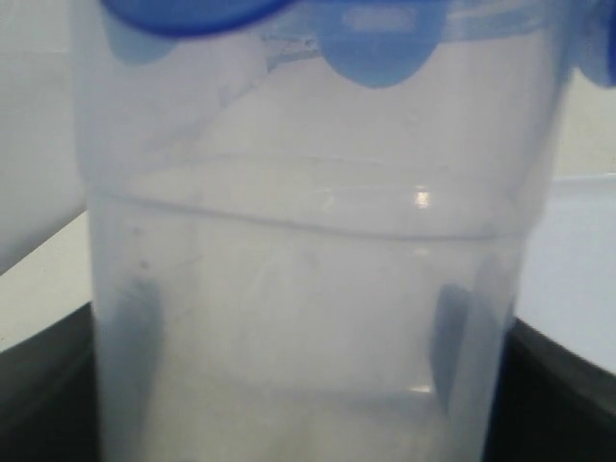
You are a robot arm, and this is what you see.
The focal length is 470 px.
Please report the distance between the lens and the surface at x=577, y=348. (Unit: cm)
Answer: The surface at x=577, y=348 has a depth from the camera of 21.8 cm.
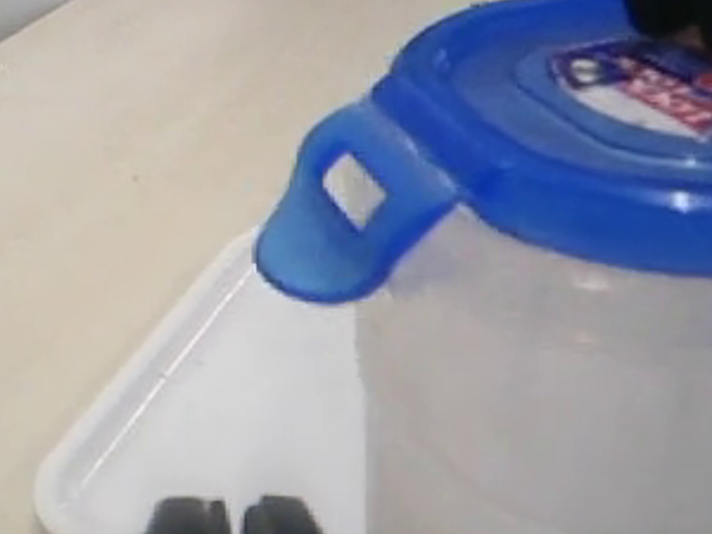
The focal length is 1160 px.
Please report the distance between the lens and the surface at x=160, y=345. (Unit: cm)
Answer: The surface at x=160, y=345 has a depth from the camera of 39.8 cm.
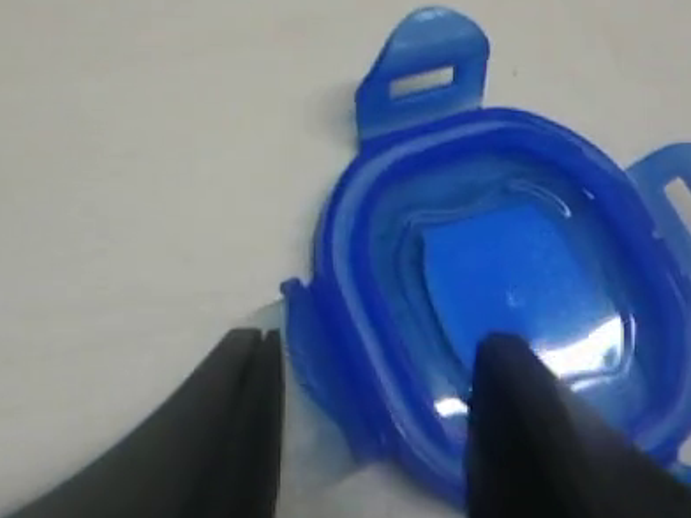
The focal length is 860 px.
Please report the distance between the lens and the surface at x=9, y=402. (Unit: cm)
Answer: The surface at x=9, y=402 has a depth from the camera of 14.7 cm.
